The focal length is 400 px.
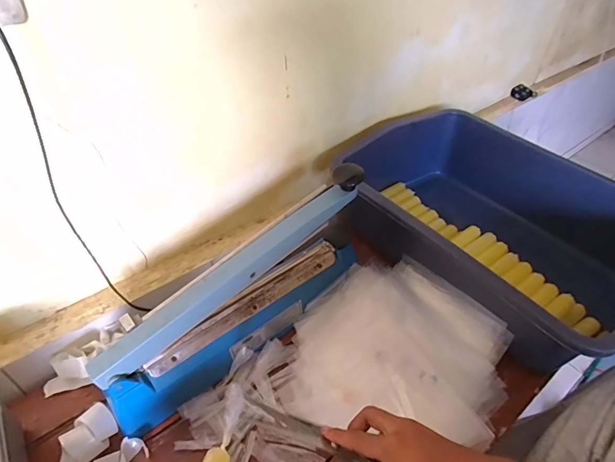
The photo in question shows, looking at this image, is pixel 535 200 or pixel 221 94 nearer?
pixel 221 94

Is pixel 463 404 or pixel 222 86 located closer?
pixel 463 404

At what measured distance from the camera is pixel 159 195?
23.37 inches

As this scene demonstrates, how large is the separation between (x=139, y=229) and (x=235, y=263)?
0.192 m

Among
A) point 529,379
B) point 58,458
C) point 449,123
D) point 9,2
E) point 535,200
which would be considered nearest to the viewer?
point 9,2

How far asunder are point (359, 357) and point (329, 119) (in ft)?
1.353

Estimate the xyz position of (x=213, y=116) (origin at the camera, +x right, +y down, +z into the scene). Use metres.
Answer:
(-0.136, -0.165, 0.586)

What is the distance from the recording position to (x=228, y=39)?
21.24 inches

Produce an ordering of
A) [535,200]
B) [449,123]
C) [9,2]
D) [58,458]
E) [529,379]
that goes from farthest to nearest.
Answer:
[449,123], [535,200], [529,379], [58,458], [9,2]

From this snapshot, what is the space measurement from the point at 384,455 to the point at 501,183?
620mm

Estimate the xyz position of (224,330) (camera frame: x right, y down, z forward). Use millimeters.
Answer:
(-110, 132, 522)

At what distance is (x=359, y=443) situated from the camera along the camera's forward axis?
39.7 centimetres

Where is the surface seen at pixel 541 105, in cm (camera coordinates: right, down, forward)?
(75.8, -40.3, 127.2)

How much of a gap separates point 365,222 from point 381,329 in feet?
0.796

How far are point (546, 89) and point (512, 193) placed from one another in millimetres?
673

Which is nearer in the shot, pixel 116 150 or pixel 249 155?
pixel 116 150

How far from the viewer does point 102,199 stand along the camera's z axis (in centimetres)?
54.2

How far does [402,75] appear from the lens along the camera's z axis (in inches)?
31.26

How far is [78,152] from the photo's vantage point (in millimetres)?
492

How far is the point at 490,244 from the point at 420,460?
45.0cm

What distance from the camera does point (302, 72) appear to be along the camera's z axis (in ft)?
2.073

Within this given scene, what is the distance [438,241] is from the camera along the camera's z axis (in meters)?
0.546

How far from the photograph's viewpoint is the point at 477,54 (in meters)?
0.917
